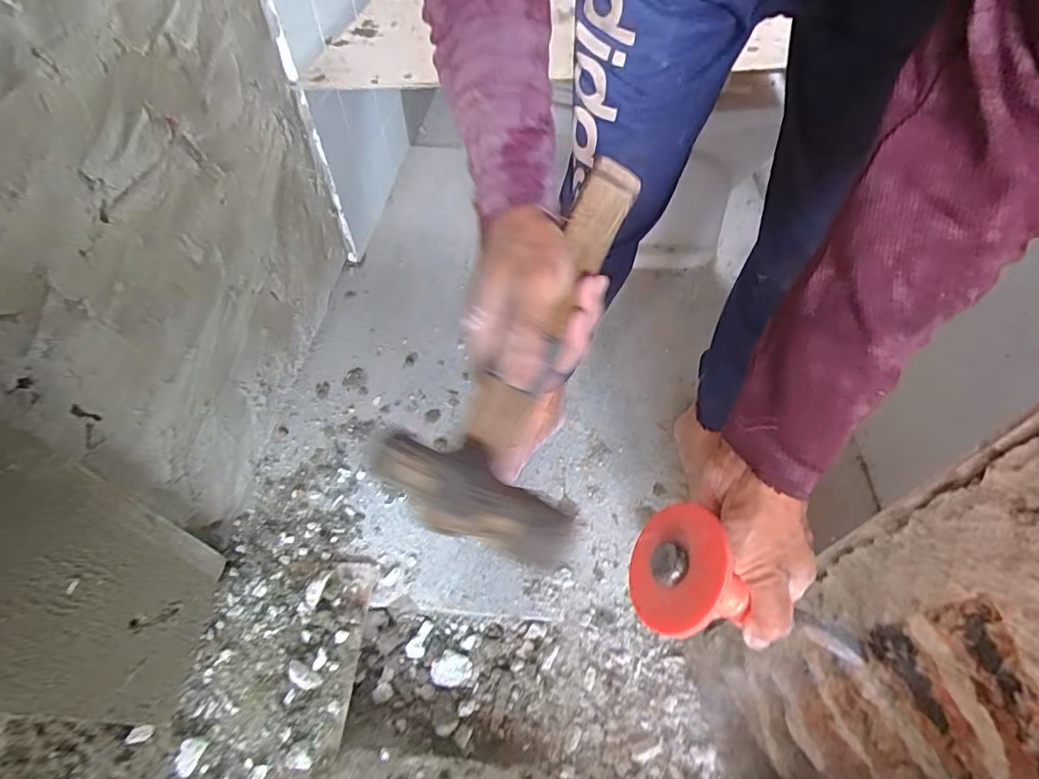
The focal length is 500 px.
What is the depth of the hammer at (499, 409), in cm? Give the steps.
Edges: (596, 159), (457, 535)
Real span across the view ~ 24.6 cm
Apparent span = sqrt((596 - 457)**2 + (535 - 159)**2) = 401 px
Distance = focal length * real span / apparent span = 500 * 24.6 / 401 = 30.7 cm
